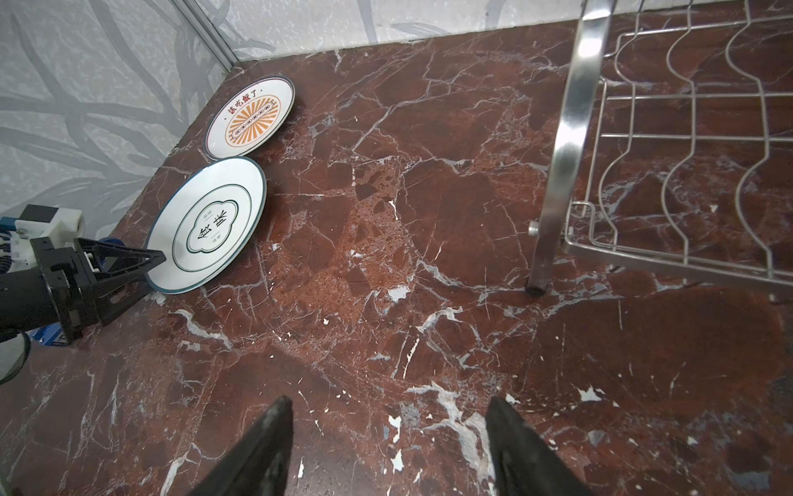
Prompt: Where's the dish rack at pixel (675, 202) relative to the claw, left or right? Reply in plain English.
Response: Measured against the claw, the dish rack at pixel (675, 202) lies right.

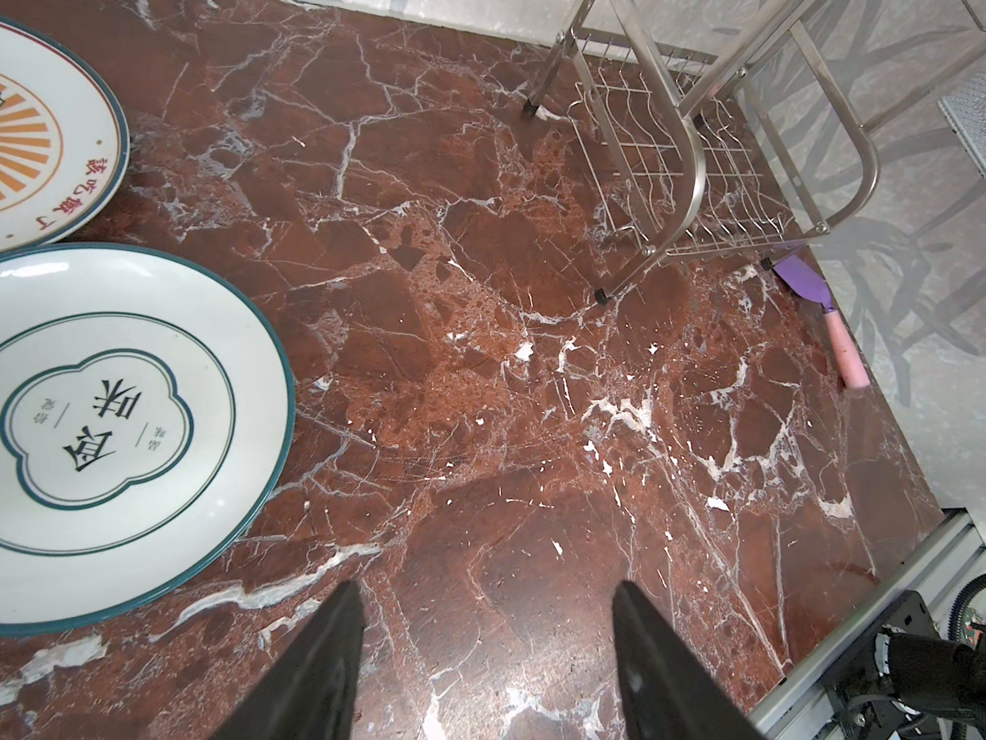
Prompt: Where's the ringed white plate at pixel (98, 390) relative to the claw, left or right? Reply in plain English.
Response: Measured against the claw, the ringed white plate at pixel (98, 390) lies left.

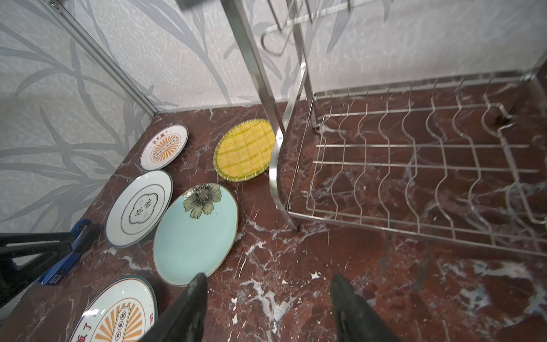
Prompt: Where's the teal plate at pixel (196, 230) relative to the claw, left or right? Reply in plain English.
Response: Measured against the claw, the teal plate at pixel (196, 230) lies left.

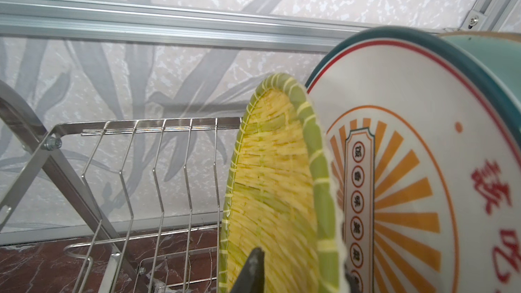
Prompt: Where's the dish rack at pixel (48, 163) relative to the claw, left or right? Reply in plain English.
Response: Measured against the claw, the dish rack at pixel (48, 163) lies left.

